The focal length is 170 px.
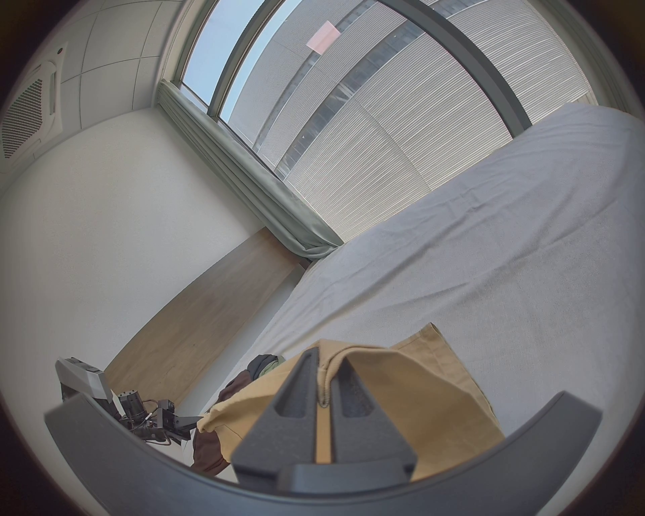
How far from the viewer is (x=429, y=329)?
0.765ft

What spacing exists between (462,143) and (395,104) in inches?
16.16

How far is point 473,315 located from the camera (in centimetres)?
20.3

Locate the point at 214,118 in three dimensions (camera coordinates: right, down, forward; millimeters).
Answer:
(-936, -1226, 1106)

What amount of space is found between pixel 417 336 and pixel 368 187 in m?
0.97

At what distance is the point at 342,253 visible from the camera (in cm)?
102.1

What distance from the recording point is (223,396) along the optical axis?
417 mm

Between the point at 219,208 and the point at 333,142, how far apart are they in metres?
0.94

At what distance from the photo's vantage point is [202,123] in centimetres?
98.7

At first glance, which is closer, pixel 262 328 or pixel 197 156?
pixel 262 328

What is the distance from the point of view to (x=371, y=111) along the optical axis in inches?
29.96

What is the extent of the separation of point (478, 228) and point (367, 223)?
855mm

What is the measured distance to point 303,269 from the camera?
1.38m

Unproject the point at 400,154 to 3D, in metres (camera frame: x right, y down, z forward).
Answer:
(0.444, -0.585, 0.838)

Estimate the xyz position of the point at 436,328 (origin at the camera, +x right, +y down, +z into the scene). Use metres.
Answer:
(0.181, 0.109, 0.232)

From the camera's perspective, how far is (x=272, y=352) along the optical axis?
1.977 feet

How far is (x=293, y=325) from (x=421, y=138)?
112.8 centimetres

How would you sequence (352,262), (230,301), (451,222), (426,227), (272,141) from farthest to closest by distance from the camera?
(272,141) > (230,301) > (352,262) > (426,227) > (451,222)

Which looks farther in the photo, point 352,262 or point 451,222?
point 352,262

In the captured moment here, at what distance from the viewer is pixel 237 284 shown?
1.01 metres

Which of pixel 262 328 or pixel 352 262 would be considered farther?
pixel 262 328

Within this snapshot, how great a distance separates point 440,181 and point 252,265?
127.4cm

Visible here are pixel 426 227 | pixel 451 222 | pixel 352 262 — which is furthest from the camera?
pixel 352 262
